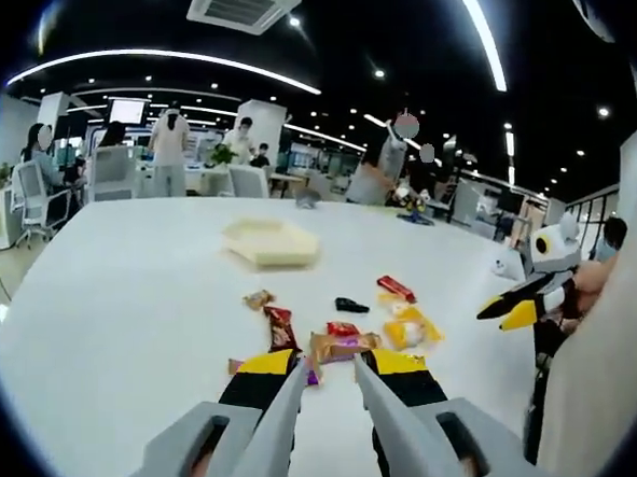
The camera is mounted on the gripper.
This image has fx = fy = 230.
In camera coordinates, pixel column 180, row 410 has a depth of 12 centimeters.
Along the camera's viewing axis, pixel column 454, row 333 is 29 centimeters out.
The z-distance from the camera to pixel column 280, row 373 is 8 centimeters.
The estimated distance from pixel column 187, row 253 to pixel column 280, row 373 is 39 centimeters.
The range from the camera to pixel column 282, row 398 is 6 centimeters.
Along the optical axis, pixel column 435, row 186 is offset behind pixel column 187, row 253 by 175 centimeters.
The distance from the camera to pixel column 371, row 171 is 150 centimeters.
